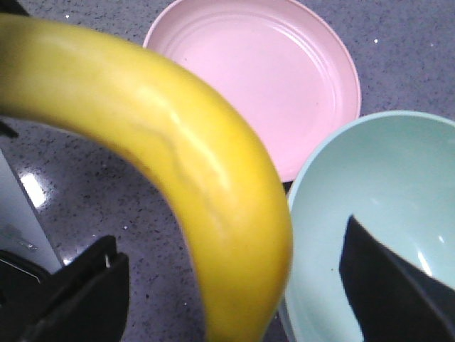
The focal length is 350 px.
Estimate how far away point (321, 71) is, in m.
0.345
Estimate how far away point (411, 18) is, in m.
0.416
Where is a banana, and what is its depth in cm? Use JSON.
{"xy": [178, 156], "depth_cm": 10.3}
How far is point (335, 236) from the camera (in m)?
0.284
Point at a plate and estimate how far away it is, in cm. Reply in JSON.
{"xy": [269, 79], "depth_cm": 33.5}
